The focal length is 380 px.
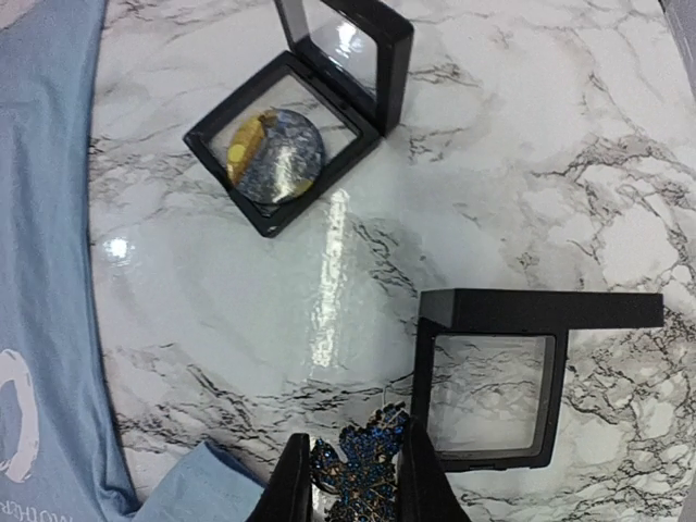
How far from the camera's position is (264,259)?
16.8cm

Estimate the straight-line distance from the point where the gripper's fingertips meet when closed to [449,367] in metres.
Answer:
0.078

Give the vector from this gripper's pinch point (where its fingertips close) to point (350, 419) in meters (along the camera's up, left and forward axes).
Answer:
(-0.020, -0.004, 0.064)

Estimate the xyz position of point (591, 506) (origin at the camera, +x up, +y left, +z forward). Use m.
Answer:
(-0.134, -0.136, 0.139)

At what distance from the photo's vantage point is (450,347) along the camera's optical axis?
0.157 metres

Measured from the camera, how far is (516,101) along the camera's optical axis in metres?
0.165

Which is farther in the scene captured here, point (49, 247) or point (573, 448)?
point (49, 247)

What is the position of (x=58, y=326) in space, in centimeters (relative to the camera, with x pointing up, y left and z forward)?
(-4.0, 16.3, 17.4)

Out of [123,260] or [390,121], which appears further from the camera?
[123,260]

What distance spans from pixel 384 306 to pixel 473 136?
0.091 meters

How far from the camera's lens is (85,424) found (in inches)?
6.54

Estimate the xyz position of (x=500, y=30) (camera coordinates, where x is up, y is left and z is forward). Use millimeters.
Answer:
(127, -91, 170)

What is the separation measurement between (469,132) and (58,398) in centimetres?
27.1

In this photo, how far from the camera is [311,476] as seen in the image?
0.071 meters

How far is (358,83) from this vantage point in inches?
5.79

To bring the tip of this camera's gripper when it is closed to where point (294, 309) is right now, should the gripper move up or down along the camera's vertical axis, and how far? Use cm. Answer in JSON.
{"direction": "up", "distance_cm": 2.9}

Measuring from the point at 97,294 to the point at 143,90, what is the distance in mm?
120

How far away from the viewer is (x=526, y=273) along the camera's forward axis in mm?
157

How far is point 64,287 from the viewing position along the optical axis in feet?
0.577

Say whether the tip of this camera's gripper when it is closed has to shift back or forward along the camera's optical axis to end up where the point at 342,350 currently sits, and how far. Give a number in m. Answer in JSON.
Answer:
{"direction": "forward", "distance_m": 0.067}

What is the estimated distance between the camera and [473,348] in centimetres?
15.5

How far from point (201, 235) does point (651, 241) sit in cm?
23.3

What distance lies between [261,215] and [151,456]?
14.0cm

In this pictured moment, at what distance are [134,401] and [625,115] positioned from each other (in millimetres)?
312

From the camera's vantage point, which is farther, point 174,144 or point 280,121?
point 174,144
